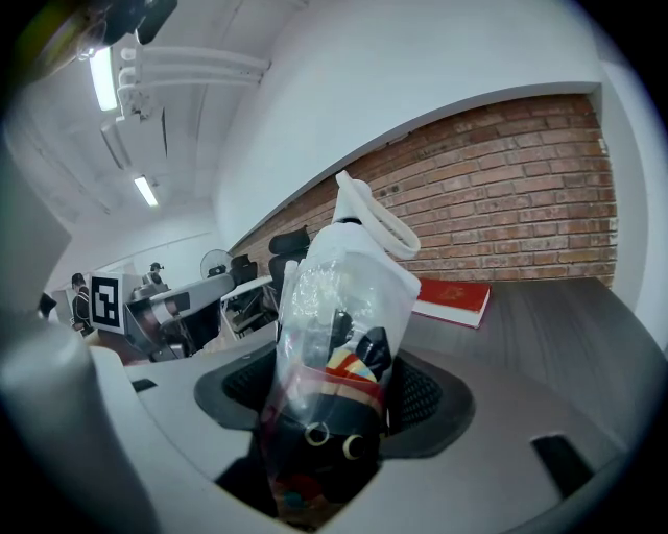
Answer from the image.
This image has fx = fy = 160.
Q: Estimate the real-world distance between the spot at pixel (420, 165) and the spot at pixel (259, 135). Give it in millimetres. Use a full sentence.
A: As the crow flies, the spot at pixel (420, 165) to the spot at pixel (259, 135) is 1497 mm.
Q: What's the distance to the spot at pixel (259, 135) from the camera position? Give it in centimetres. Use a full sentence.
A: From the viewpoint of this photo, the spot at pixel (259, 135) is 119.3 cm away.
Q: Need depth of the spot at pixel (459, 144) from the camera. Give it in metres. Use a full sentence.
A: The distance from the camera to the spot at pixel (459, 144) is 0.457 m.
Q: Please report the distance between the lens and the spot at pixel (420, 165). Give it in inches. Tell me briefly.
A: The depth of the spot at pixel (420, 165) is 24.0 in.
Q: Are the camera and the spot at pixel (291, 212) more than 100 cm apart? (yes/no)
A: yes
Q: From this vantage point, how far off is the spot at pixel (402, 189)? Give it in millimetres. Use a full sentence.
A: The spot at pixel (402, 189) lies at roughly 710 mm from the camera.
